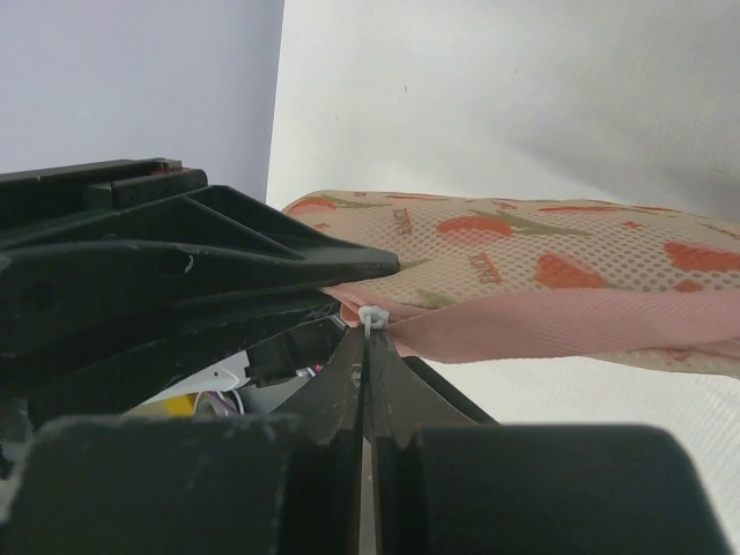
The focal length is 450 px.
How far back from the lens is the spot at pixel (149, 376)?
Estimated at 13.3 centimetres.
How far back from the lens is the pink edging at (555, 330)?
Estimated at 14.7 centimetres.
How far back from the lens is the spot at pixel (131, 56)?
Estimated at 61.6 centimetres.
